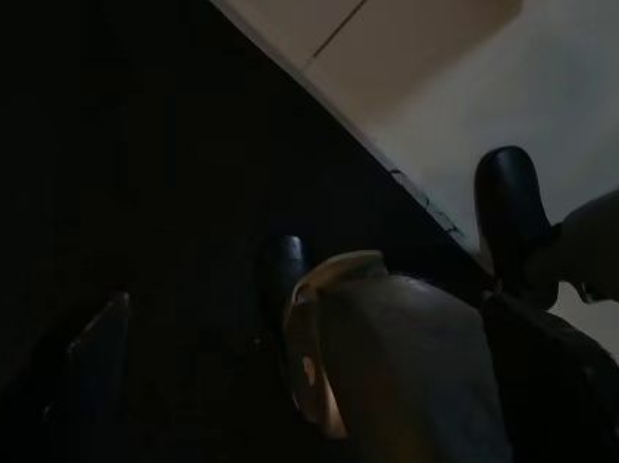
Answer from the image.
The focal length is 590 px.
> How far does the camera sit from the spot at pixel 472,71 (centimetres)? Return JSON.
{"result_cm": 64.0}
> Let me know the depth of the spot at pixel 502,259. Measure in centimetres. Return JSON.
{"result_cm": 64.5}
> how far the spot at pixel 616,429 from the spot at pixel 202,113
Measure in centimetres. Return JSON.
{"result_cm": 57.5}
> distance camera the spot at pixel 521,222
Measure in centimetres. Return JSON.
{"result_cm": 63.0}
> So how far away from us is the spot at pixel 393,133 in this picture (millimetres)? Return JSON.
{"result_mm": 636}
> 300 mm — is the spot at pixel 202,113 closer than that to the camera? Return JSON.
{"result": false}
